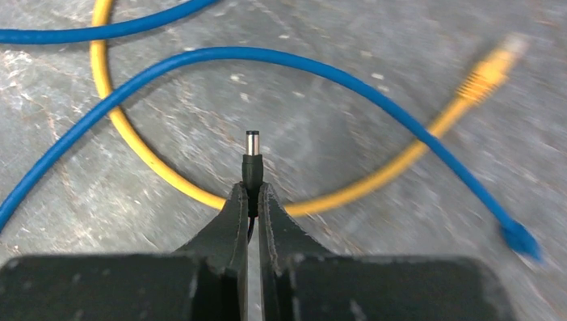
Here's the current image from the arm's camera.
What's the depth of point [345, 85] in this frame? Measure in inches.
It's about 6.8 inches away.
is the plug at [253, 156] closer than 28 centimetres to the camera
Yes
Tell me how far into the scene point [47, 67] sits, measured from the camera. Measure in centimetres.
Around 15.6 centimetres.
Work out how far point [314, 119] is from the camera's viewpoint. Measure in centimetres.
I'd say 19.0 centimetres.
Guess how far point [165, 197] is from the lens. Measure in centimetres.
I'd say 18.1 centimetres.
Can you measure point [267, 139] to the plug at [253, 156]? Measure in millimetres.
Somewhere around 53 millimetres.
